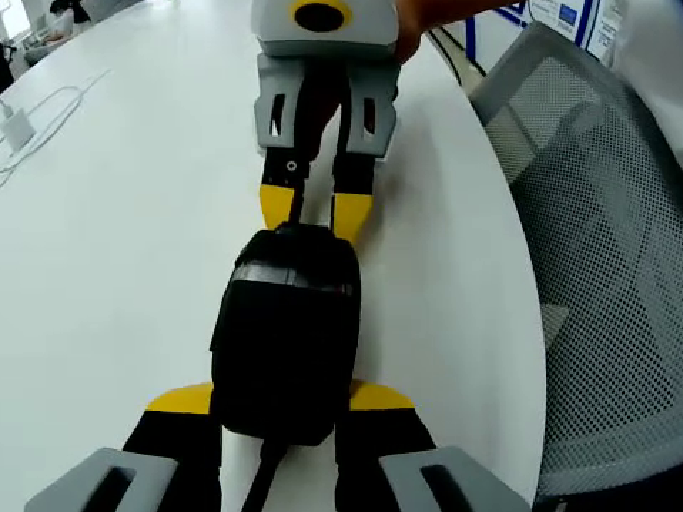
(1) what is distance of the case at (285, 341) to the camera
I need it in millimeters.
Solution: Approximately 78 millimeters.
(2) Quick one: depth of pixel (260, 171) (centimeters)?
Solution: That's 22.9 centimeters.
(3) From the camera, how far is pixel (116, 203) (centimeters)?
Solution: Depth: 19.7 centimeters.
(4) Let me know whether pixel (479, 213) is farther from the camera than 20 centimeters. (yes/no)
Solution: yes
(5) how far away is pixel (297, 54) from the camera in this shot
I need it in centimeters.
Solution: That's 14.5 centimeters.
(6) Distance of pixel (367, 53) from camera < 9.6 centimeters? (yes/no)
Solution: no
